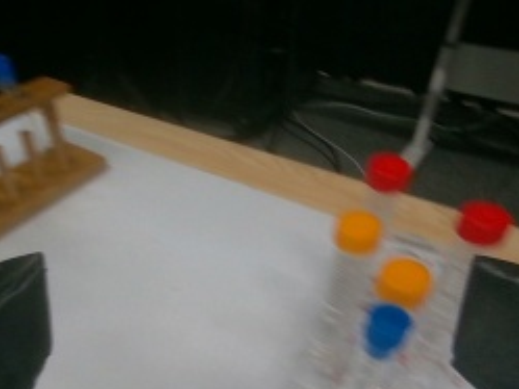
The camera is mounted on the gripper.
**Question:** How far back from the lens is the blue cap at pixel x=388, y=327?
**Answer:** 0.169 m

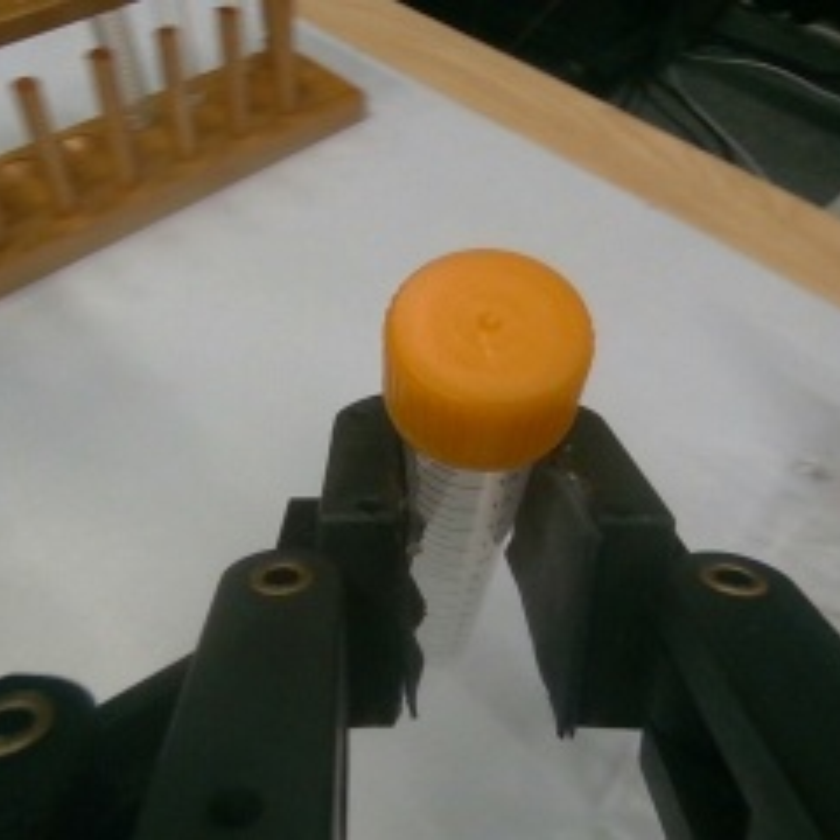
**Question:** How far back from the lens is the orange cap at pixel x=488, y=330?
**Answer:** 0.065 m

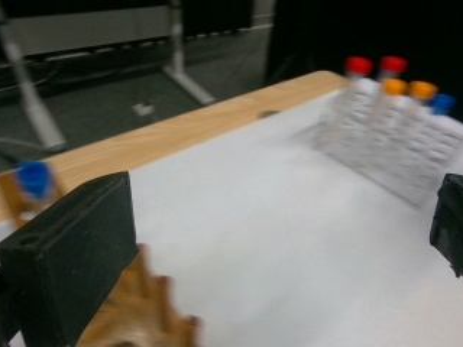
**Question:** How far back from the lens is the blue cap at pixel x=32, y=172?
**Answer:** 0.175 m

